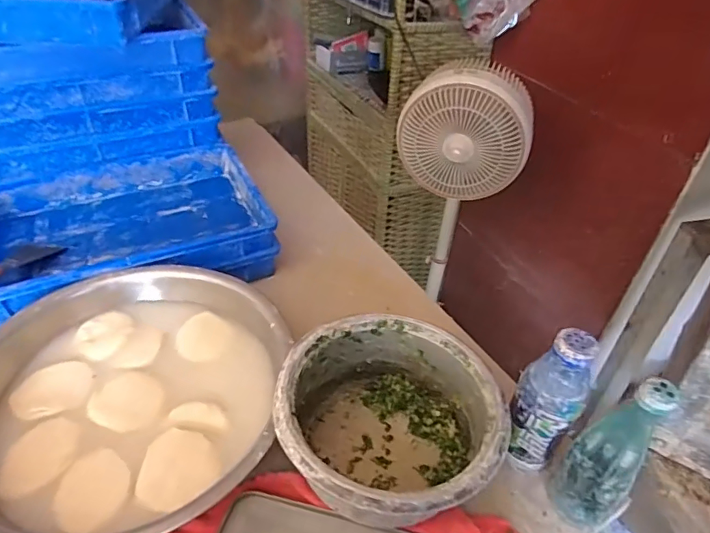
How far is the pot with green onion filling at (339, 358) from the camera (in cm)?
57.5
